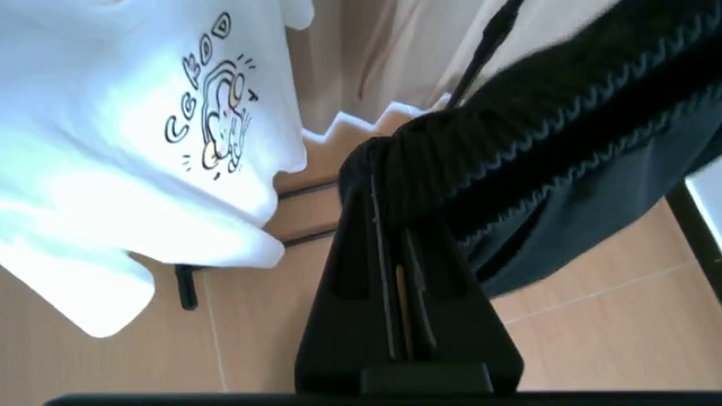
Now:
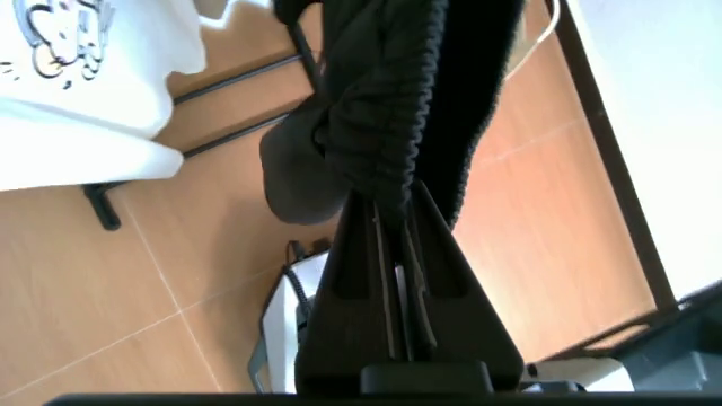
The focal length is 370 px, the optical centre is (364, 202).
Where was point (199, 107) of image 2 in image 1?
[296, 205]
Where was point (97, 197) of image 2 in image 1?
[184, 277]
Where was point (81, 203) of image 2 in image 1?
[170, 280]
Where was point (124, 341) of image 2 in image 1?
out of view
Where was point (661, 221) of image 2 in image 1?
out of view
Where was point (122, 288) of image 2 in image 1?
[181, 370]
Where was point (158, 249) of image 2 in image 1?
[224, 336]
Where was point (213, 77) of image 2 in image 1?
[310, 181]
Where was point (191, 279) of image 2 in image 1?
[247, 374]
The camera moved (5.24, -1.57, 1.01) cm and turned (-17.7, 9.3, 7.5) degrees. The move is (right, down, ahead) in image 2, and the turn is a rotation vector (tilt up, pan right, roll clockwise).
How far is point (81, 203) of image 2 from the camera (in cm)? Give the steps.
In image 1: (170, 280)
Lens distortion: too large to triangulate
Depth by eye ≈ 105.8 cm
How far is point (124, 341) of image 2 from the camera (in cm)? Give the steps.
In image 1: out of view, so can't triangulate
Depth by eye ≈ 108.1 cm
